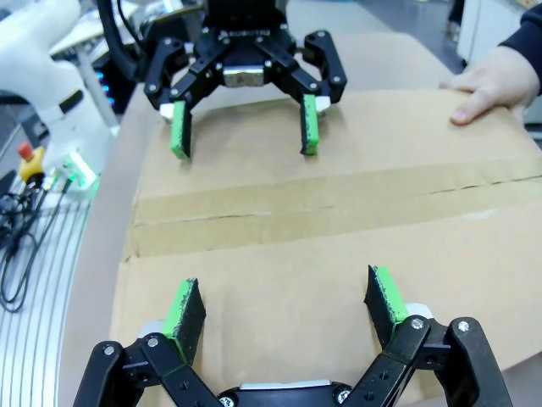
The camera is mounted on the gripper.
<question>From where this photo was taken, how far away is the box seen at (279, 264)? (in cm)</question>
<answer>roughly 17 cm</answer>
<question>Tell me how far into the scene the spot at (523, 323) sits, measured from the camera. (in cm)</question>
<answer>roughly 12 cm</answer>
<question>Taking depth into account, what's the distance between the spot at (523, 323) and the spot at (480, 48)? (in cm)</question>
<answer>roughly 266 cm</answer>
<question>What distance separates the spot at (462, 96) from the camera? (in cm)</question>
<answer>roughly 26 cm</answer>
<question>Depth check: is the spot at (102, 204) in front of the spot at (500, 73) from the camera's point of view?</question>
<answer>no</answer>
